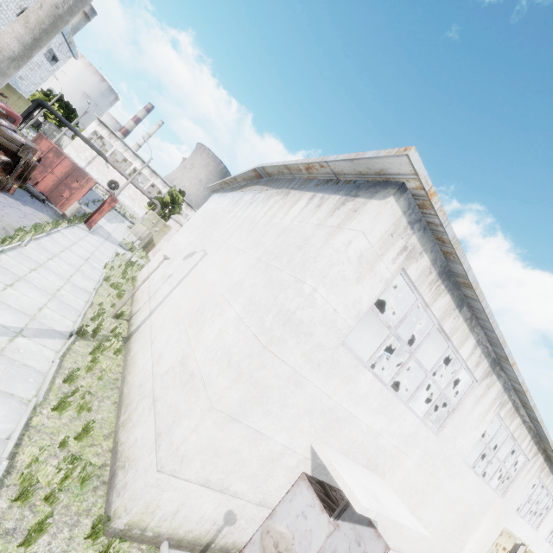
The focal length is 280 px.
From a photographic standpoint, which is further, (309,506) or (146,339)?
(146,339)

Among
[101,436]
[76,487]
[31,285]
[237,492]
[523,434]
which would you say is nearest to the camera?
[76,487]

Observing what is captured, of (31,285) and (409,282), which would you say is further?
(31,285)

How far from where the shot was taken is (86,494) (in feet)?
15.8

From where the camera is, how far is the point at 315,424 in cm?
589

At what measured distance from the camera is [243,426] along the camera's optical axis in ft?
16.7

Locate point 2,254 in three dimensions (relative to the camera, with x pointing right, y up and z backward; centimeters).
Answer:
(-915, 74, -923)

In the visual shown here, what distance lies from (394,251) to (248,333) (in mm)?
3357

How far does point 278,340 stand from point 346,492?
2.97 m

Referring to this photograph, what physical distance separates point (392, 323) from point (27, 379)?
54.6 ft

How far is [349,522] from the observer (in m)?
6.93

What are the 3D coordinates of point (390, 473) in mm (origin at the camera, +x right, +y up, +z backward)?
(3170, -5467, -7656)

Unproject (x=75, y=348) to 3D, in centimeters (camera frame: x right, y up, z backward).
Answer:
(-575, -207, -792)

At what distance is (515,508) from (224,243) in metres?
18.3

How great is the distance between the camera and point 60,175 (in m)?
19.5

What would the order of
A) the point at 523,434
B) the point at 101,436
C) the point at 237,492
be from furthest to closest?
the point at 523,434
the point at 101,436
the point at 237,492

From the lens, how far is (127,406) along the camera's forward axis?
6828 millimetres

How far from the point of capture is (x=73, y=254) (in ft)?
46.3

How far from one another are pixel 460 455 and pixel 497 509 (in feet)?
20.1

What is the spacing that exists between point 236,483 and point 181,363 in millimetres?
2664

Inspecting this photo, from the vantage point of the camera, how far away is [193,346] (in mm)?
6598

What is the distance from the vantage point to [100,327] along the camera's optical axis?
993cm

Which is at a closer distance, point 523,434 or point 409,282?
point 409,282
